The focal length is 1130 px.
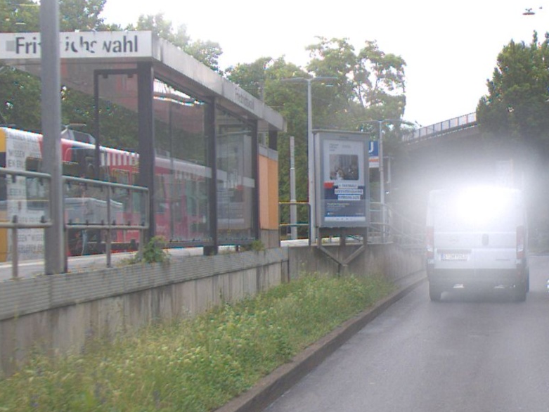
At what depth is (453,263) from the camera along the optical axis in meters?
22.1

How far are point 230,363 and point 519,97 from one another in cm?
5473

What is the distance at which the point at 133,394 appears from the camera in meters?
8.14

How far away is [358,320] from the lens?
16.4m

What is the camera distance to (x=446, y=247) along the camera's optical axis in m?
22.2

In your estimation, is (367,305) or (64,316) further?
(367,305)

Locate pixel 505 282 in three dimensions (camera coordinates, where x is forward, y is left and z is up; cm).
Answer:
(2197, -453, -144)

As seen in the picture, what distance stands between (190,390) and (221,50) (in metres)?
65.8

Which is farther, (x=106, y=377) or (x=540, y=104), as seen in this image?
(x=540, y=104)

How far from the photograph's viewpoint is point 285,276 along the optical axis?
23.7 meters

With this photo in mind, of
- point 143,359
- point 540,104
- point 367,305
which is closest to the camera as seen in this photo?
point 143,359

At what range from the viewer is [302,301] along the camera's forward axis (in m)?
17.0

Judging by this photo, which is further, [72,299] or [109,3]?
[109,3]

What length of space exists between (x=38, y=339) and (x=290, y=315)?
551cm

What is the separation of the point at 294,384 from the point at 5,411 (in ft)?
13.7

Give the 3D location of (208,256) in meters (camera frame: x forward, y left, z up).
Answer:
(16.78, 0.95, -0.71)

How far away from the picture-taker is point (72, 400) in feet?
24.2

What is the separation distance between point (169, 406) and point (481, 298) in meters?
15.8

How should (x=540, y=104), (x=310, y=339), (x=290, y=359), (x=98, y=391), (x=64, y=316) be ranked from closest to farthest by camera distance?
1. (x=98, y=391)
2. (x=64, y=316)
3. (x=290, y=359)
4. (x=310, y=339)
5. (x=540, y=104)

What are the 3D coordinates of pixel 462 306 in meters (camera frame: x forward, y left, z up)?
(20.97, -3.51, -1.79)

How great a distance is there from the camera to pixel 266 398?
9.58 metres

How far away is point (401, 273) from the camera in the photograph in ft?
94.2

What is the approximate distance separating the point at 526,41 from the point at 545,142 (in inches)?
248
